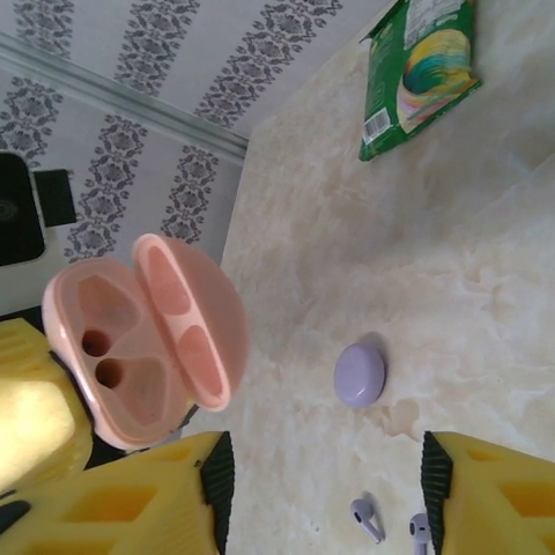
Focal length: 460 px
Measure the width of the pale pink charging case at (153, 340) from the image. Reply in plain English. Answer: That'd be about 1.6 inches.
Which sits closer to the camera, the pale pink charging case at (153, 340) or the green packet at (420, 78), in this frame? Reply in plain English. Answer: The pale pink charging case, it seems.
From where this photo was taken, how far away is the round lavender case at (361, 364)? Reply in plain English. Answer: About 13.3 inches from the camera.
